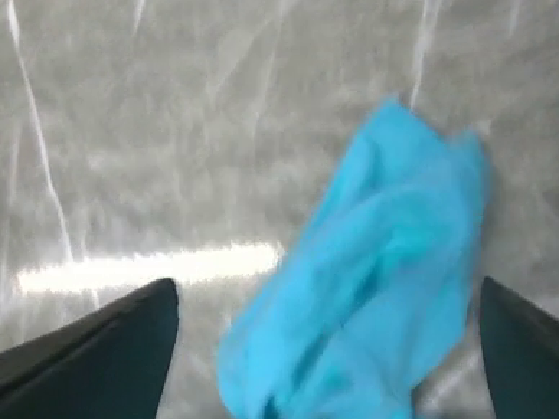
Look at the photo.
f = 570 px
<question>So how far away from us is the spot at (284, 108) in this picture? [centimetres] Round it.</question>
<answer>About 29 cm.</answer>
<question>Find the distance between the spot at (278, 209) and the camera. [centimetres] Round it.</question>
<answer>About 29 cm.</answer>
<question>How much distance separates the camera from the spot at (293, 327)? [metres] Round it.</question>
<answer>About 0.25 m.</answer>
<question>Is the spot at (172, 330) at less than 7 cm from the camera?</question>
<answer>No.</answer>
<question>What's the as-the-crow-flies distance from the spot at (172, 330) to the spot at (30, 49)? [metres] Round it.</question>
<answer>About 0.23 m.</answer>
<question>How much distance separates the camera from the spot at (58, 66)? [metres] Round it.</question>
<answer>About 0.31 m.</answer>
